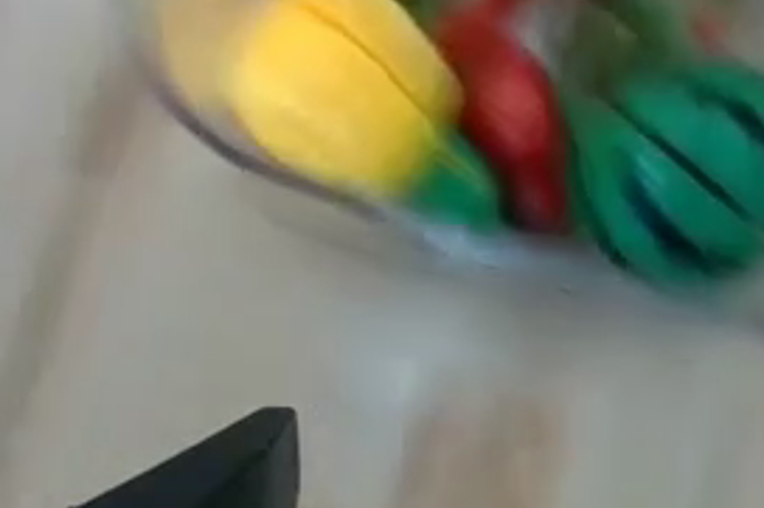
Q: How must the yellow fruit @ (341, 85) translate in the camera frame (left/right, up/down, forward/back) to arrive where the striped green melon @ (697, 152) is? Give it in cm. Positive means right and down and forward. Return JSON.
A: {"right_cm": 8.4, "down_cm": 1.4, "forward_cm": 0.9}
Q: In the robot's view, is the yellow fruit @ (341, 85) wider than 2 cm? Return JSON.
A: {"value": true}
